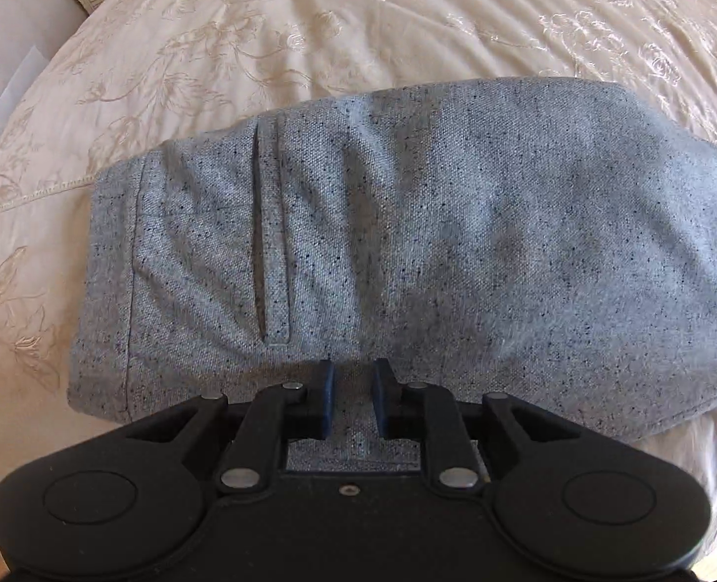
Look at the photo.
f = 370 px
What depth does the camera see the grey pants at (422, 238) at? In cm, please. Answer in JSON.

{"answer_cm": 15.3}

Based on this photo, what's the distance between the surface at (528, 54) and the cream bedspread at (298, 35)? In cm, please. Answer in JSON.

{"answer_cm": 17.9}

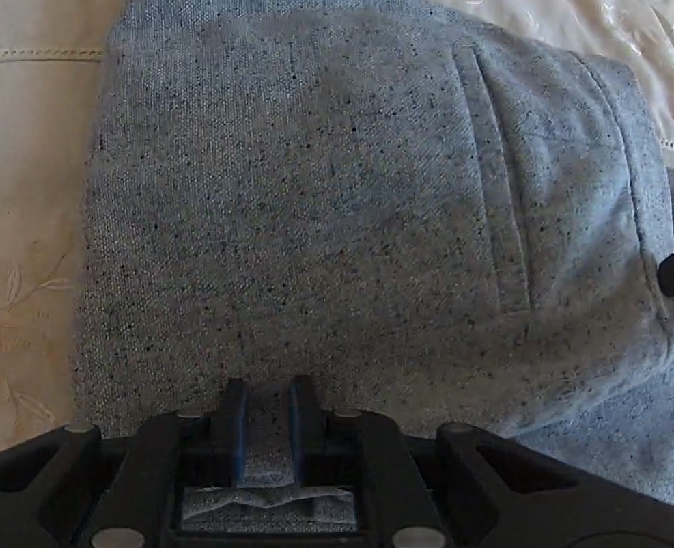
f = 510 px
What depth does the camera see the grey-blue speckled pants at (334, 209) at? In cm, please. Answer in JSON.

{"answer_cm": 16.7}

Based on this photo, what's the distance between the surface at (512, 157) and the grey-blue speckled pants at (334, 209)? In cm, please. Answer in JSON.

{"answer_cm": 7.5}

